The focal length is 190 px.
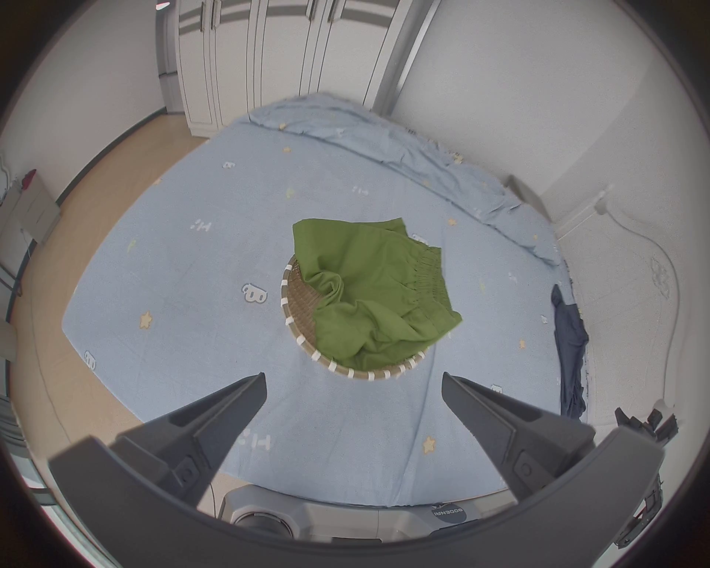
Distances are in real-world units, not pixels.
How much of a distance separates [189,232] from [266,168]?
0.290 meters

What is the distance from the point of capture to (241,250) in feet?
1.205

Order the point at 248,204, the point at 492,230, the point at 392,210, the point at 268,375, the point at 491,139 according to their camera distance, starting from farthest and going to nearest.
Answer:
the point at 491,139, the point at 492,230, the point at 392,210, the point at 248,204, the point at 268,375

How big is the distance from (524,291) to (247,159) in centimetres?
106.6

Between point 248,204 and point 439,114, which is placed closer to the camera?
point 248,204

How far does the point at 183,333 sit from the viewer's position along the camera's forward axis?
27.0cm

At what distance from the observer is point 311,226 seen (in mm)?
284

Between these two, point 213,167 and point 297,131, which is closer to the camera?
point 213,167

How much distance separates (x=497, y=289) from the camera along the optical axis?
52.4 centimetres

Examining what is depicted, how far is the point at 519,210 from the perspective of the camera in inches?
28.30

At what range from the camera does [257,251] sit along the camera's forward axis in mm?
376

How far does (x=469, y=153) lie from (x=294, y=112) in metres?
1.410

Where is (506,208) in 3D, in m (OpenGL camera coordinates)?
(0.671, 0.334, -0.677)

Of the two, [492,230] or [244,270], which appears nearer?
[244,270]

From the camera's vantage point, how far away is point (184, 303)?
290 mm

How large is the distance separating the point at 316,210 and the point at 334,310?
303 mm

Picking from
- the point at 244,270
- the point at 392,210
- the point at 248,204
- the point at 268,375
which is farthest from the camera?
the point at 392,210

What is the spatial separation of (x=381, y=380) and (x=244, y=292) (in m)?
0.306

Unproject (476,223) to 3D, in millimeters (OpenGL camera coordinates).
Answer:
(468, 232, -643)

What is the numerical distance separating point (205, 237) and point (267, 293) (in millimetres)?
207

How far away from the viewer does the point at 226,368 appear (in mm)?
270

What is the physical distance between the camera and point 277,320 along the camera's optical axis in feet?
1.080

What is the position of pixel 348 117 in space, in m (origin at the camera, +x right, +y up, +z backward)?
(-0.026, 0.698, -0.643)
